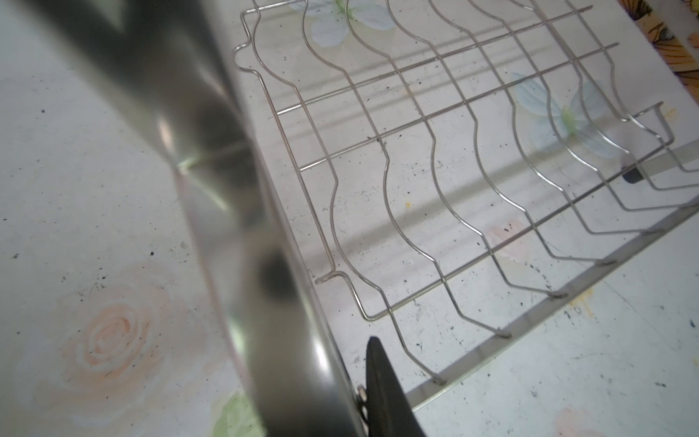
Operator: i need the depth for the point at column 148, row 233
A. 113 mm B. 72 mm C. 175 mm
Robot: C.
Operator: Checking: how far is the point at column 446, row 38 from the point at column 202, row 259?
A. 181 mm B. 286 mm
Robot: B.
Operator: Which of these two is further from the camera: the point at column 202, row 259, the point at column 446, row 38?
A. the point at column 446, row 38 B. the point at column 202, row 259
Robot: A.
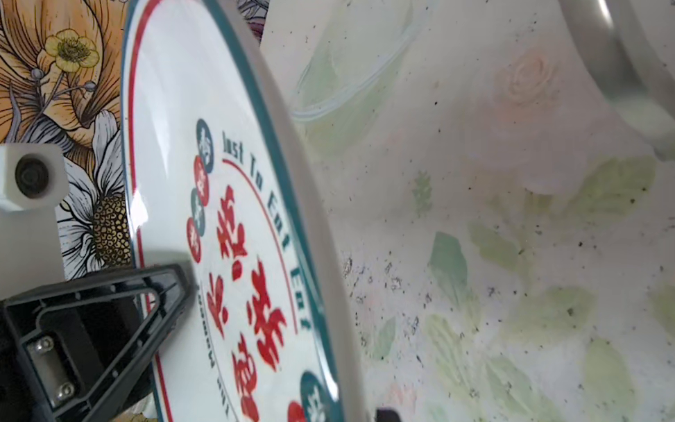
Operator: i need the depth for the point at column 171, row 218
A. 116 mm B. 209 mm
Robot: B.
Operator: Checking: how far is the point at column 193, row 366 from the point at column 171, row 415?
A. 111 mm B. 60 mm C. 33 mm D. 203 mm
Robot: C.
Operator: Which of these two is further from the camera: the point at column 193, row 366, the point at column 60, row 40?
A. the point at column 193, row 366 B. the point at column 60, row 40
Robot: B.
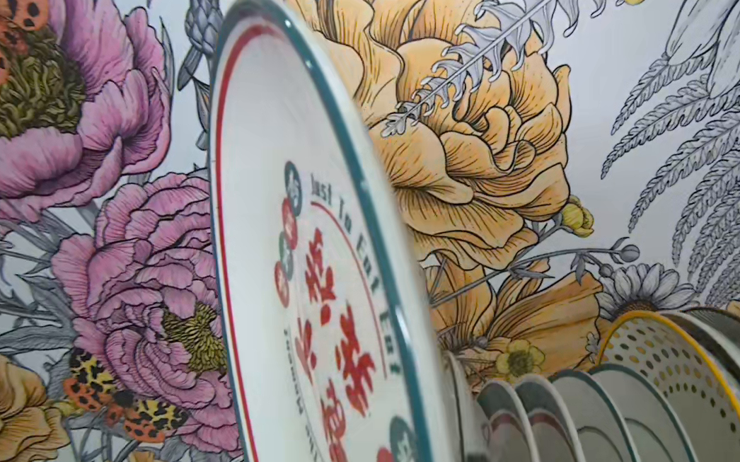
Operator: i need the depth for the point at column 628, row 160
A. 445 mm B. 49 mm C. 102 mm D. 213 mm
Robot: A.
Operator: Checking: how far is the point at column 126, row 418 from the point at column 639, row 272?
A. 661 mm B. 422 mm C. 172 mm D. 270 mm
Robot: A.
Operator: Which of these two is further from the camera: the point at column 126, row 418, the point at column 639, row 272?
A. the point at column 639, row 272 B. the point at column 126, row 418
Robot: B.
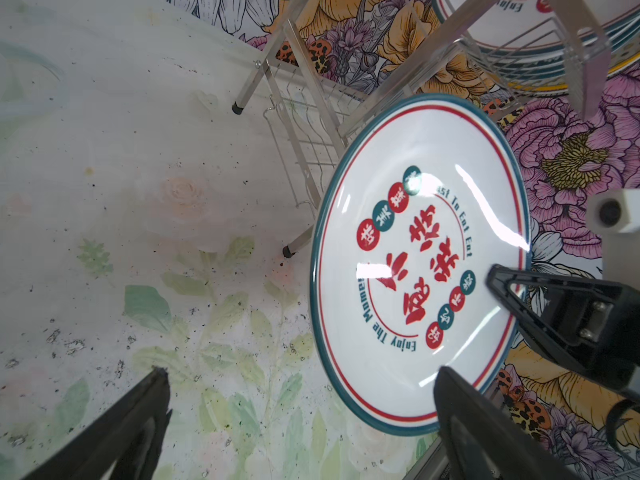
Operator: i need the depth for the point at column 472, row 304
A. 97 mm B. 147 mm C. 222 mm
Robot: C.
Operator: Checking: how far is the point at column 197, row 244 from the point at column 472, row 304?
A. 37 mm B. 139 mm C. 271 mm D. 72 mm
Robot: C.
Operator: Which of these two is further from the camera: the point at column 197, row 244, the point at column 589, row 286?
A. the point at column 197, row 244 B. the point at column 589, row 286
Robot: A.
